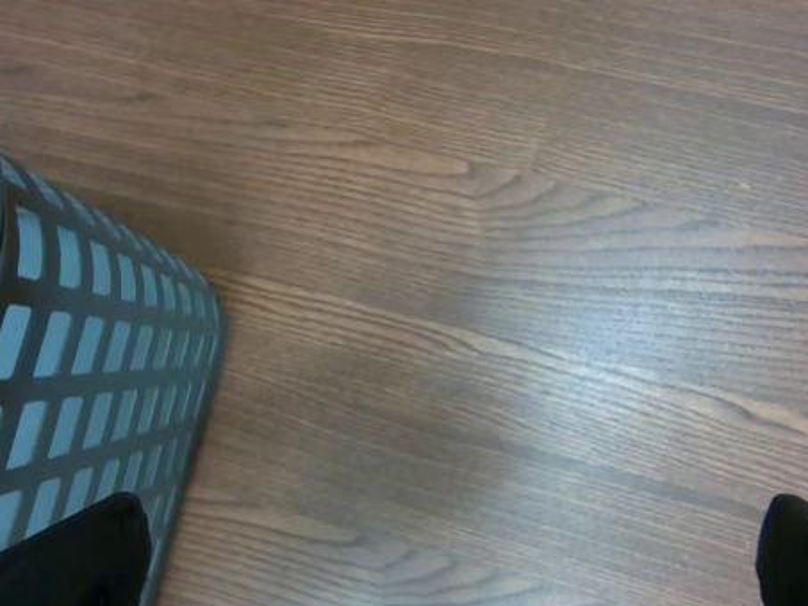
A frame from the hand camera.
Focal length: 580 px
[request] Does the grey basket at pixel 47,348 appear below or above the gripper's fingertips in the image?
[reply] Above.
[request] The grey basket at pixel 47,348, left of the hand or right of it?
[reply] Left.
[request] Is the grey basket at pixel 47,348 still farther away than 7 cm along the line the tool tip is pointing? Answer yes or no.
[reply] Yes.
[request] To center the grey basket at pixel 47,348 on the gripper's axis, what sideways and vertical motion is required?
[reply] 15.2 cm to the left, 3.4 cm down.
